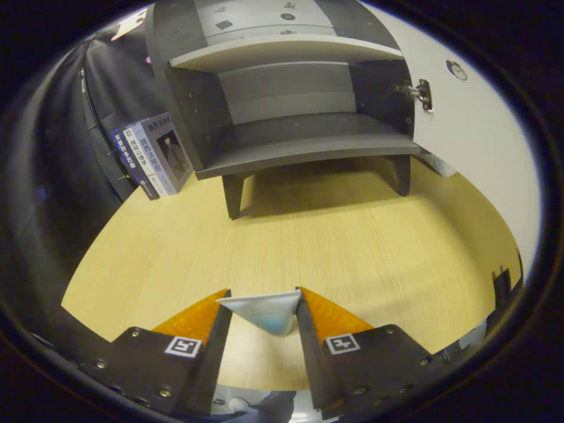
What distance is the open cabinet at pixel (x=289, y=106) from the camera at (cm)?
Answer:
45.8 cm
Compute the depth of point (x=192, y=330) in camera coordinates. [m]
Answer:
0.076 m
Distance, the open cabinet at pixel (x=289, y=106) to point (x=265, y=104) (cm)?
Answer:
6.6 cm
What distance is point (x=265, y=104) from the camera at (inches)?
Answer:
17.7 in
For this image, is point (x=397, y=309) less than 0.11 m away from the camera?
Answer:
no
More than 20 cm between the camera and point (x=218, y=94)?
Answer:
yes
